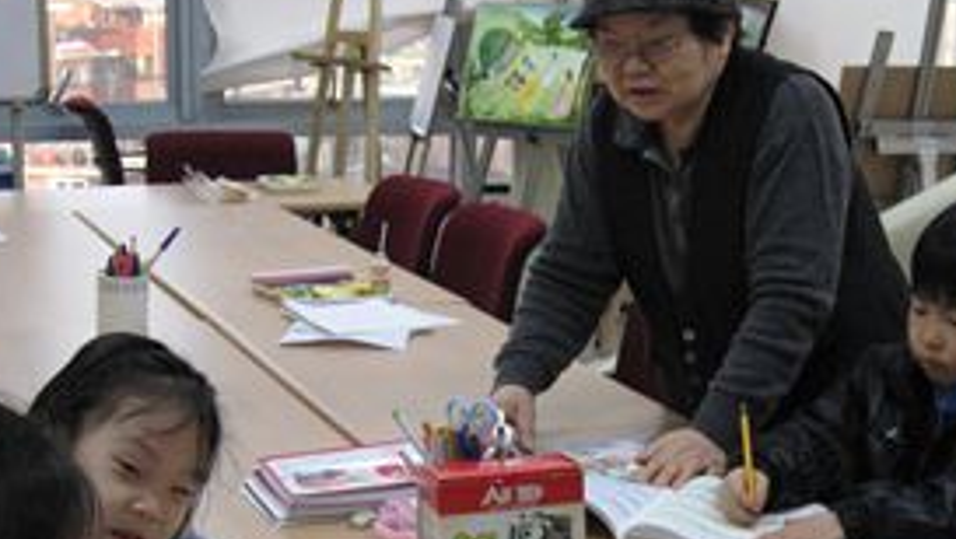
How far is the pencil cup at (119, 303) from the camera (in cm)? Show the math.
Opposite edges: (122, 276), (123, 333)
Actual span: about 10.3 cm
Apparent span = sqrt((123 - 122)^2 + (333 - 276)^2) = 57 px
Focal length: about 1840 px
Distance = focal length * actual span / apparent span = 1840 * 10.3 / 57 = 332.5 cm
